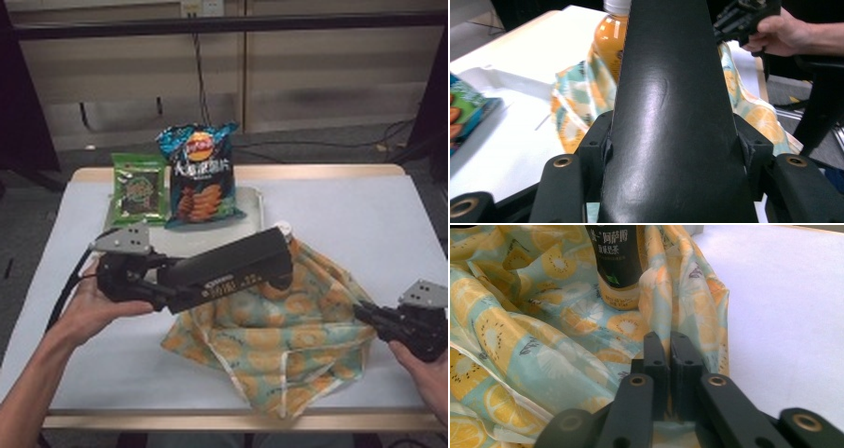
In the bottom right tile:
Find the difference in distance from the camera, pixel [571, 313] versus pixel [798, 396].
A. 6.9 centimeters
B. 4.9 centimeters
A
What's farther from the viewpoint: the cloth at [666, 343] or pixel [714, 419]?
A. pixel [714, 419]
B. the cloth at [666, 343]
B
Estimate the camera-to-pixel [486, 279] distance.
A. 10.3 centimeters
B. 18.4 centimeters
B
